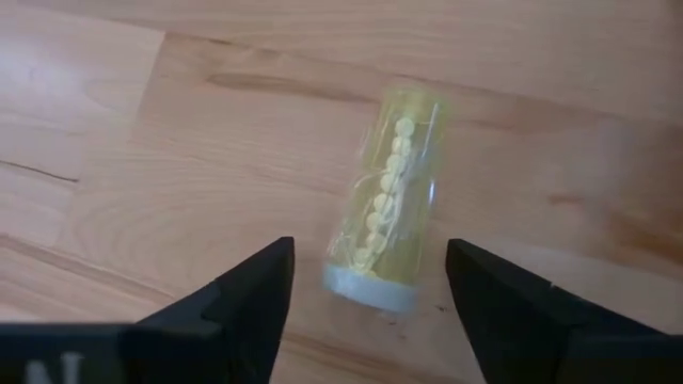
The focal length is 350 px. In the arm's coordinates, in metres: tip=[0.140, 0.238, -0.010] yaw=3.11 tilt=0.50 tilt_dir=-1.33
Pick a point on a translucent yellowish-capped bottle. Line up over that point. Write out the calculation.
Translucent yellowish-capped bottle: at (376, 245)
Going straight down, the gripper lands at: (373, 249)
Gap right in the image ≈ 0.001 m
Gap up in the image ≈ 0.001 m
Image right, in the arm's axes = (cos(yaw), sin(yaw)) = (cos(3.11), sin(3.11)) = (-1.000, 0.032)
Image up, in the arm's axes = (-sin(yaw), cos(yaw)) = (-0.032, -1.000)
Move = gap right * image right + gap up * image up = 0.001 * (-1.000, 0.032) + 0.001 * (-0.032, -1.000) = (-0.001, -0.001) m
Target = tip + move = (0.140, 0.238) + (-0.001, -0.001) = (0.139, 0.237) m
Distance to move = sqrt((-0.001)^2 + (-0.001)^2) = 0.001 m
Lined up before moving (within 0.02 m)? 0.001 < 0.02, so yes
